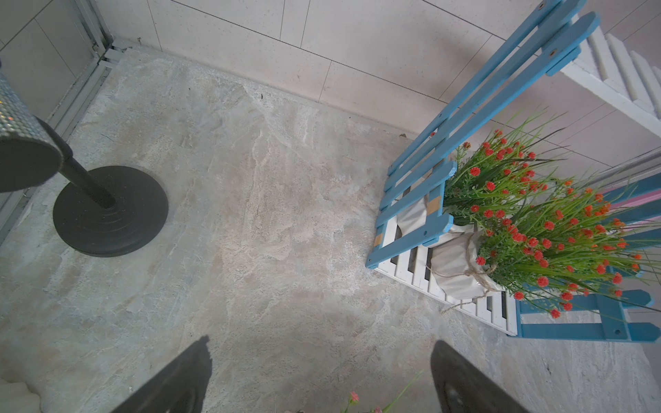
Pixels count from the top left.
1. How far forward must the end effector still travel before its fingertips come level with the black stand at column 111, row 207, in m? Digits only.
0.194
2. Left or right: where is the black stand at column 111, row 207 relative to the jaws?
left
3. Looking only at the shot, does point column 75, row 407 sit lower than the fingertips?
yes
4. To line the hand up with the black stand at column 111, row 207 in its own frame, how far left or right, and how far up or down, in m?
0.259 to the left and 0.033 down
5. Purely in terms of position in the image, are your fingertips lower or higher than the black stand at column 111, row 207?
lower
